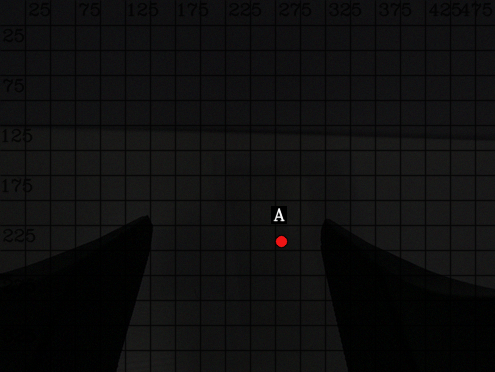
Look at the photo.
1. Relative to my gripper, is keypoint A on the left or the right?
Right.
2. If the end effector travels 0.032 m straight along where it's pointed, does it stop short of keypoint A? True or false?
True.
